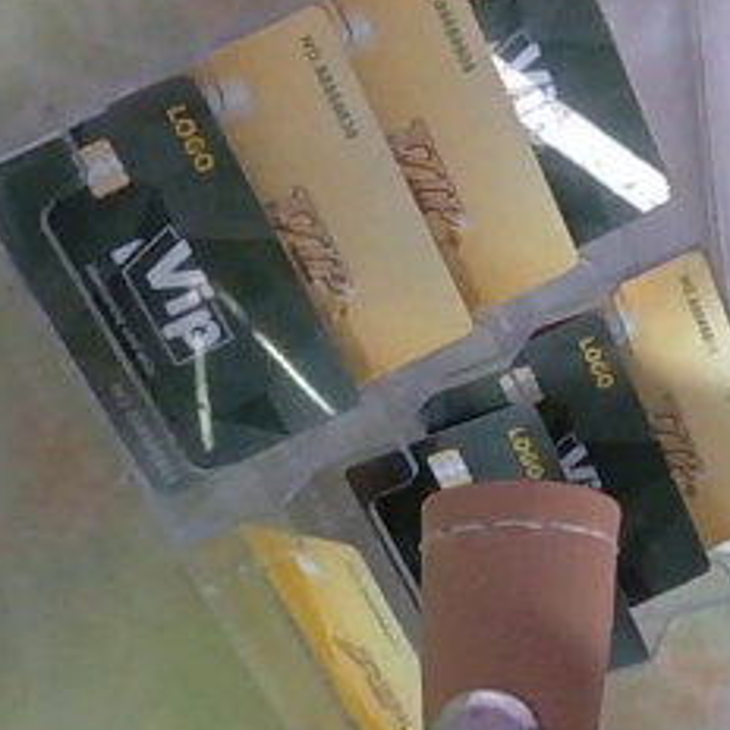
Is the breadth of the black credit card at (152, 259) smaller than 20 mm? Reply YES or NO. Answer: NO
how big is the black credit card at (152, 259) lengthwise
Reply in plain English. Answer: around 84 mm
